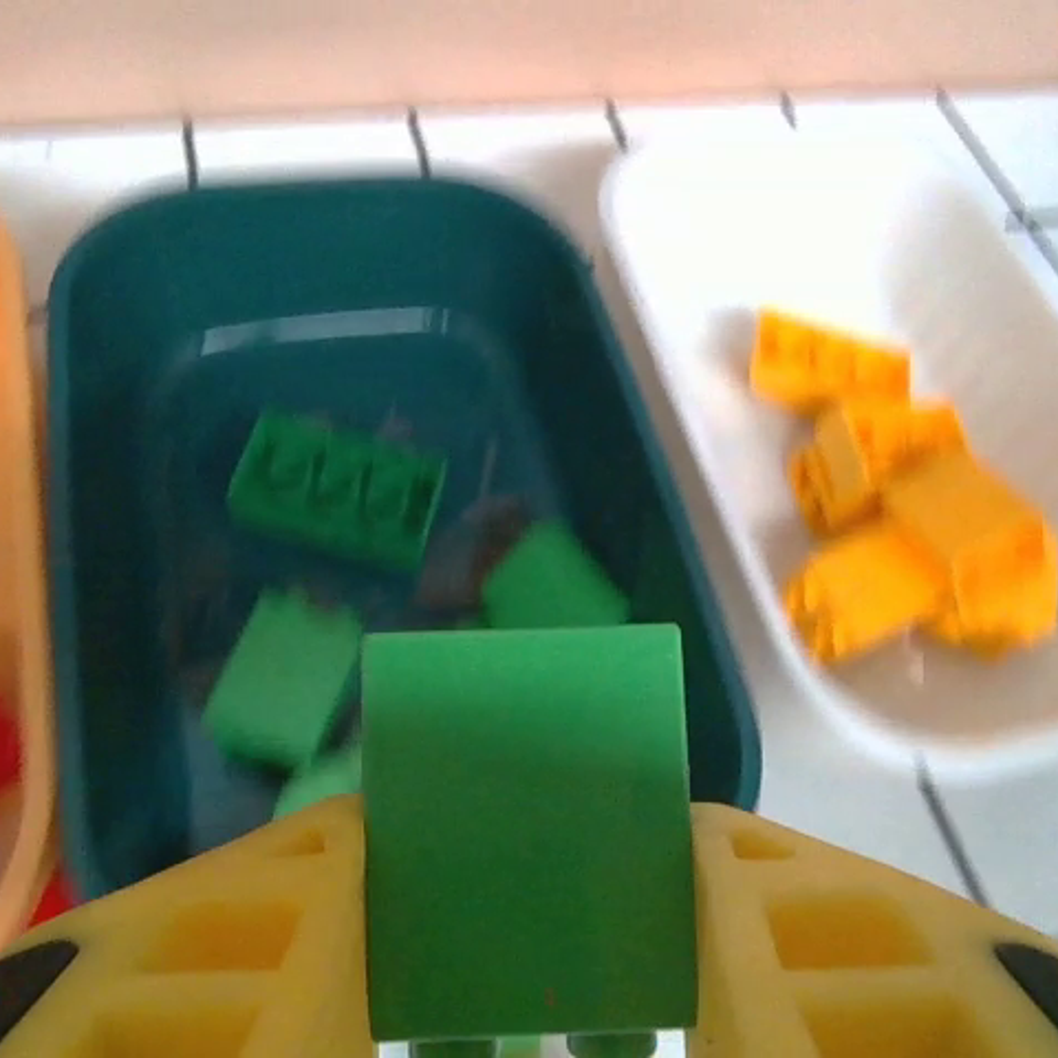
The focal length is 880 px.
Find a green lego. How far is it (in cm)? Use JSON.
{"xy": [525, 783], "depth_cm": 8.3}
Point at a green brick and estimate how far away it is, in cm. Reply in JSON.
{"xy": [281, 688], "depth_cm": 23.7}
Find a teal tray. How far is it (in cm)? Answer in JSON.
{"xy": [422, 314], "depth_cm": 33.4}
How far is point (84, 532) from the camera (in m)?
0.224
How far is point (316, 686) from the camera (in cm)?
23.8
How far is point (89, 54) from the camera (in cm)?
33.9
